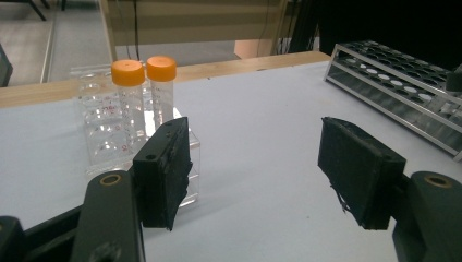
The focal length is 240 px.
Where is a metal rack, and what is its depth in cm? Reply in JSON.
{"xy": [397, 82], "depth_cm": 38.0}
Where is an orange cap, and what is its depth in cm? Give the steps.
Position in the image: (160, 64)
Edge pixels: (146, 68), (175, 68)
Span in pixels = 175 - 146 = 29 px
Physical span ~ 2.0 cm
Distance from the camera = focal length * physical span / span in pixels = 240 * 2.0 / 29 = 16.6 cm
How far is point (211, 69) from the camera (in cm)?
49.6
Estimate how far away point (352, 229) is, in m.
0.22
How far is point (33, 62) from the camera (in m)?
1.76
